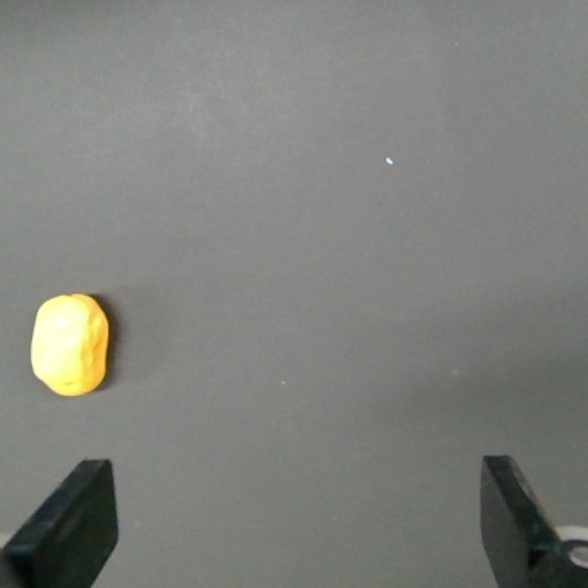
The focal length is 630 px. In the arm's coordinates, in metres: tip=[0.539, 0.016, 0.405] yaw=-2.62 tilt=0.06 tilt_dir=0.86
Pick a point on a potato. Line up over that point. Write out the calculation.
Potato: pixel (70, 346)
Where the gripper would land: (353, 282)
Gap right in the picture: about -0.245 m
Gap up in the picture: about -0.049 m
Picture right, in the arm's axes = (cos(yaw), sin(yaw)) = (cos(-2.62), sin(-2.62)) = (-0.867, -0.498)
Picture up, in the arm's axes = (-sin(yaw), cos(yaw)) = (0.498, -0.867)
Move = gap right * picture right + gap up * picture up = -0.245 * (-0.867, -0.498) + (-0.049) * (0.498, -0.867) = (0.188, 0.164) m
Goal = tip + move = (0.539, 0.016) + (0.188, 0.164) = (0.727, 0.180) m
Length of the move = sqrt(0.188^2 + 0.164^2) = 0.249 m
Lined up before the move (within 0.02 m)? 0.249 >= 0.02, so no
